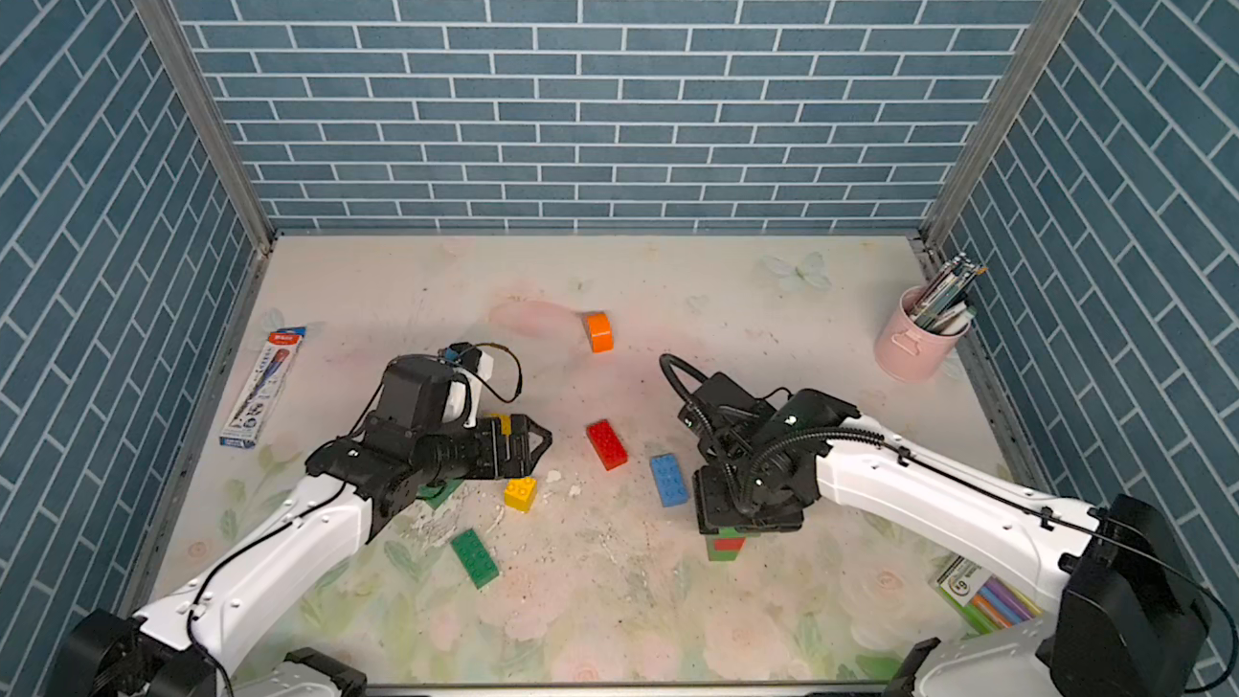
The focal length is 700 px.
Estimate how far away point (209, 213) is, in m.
1.100
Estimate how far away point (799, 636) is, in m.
0.822
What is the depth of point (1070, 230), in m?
0.940
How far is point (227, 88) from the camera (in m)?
1.056
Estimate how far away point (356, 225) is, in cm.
126.1
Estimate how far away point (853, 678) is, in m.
0.793
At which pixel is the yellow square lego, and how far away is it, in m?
(519, 495), 0.894 m
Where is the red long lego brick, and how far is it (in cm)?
(606, 442), 96.2 cm
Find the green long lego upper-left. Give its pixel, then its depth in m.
(438, 497), 0.920 m
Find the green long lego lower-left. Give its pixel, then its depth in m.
(469, 548), 0.873 m
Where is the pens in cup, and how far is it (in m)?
(944, 305), 0.986 m
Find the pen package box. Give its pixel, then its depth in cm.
(273, 362), 104.6 cm
